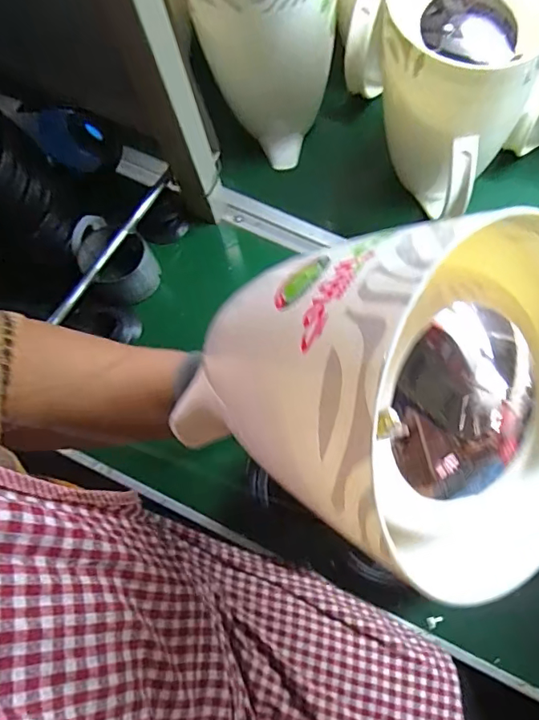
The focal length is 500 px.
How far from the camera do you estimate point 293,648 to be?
40.5 cm

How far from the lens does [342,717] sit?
1.232ft

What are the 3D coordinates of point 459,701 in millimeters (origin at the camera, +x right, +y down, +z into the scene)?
(166, 299, 387)

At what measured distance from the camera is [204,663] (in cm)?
31.0

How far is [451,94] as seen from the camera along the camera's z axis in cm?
46.6

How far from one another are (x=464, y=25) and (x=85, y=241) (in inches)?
17.80

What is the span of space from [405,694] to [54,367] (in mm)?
388

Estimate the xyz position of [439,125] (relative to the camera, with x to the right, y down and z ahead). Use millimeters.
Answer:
(182, -238, 516)

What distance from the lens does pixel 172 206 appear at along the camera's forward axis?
26.14 inches

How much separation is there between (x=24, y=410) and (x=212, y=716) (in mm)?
246

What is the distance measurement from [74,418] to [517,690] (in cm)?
47.1

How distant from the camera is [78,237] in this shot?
61.6cm

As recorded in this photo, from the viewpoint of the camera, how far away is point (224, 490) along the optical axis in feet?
1.84

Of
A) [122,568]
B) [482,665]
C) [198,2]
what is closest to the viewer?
[122,568]

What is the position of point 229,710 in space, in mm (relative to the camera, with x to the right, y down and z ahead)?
(-23, 231, 313)

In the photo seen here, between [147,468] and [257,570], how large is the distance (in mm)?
176

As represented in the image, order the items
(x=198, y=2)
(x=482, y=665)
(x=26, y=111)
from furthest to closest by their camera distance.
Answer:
(x=26, y=111)
(x=198, y=2)
(x=482, y=665)

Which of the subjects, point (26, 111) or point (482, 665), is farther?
point (26, 111)

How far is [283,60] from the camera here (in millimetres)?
594

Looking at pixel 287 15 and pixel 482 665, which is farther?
pixel 287 15

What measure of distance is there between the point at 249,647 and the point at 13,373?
281mm

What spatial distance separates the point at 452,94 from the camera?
0.46m

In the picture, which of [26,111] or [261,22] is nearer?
[261,22]
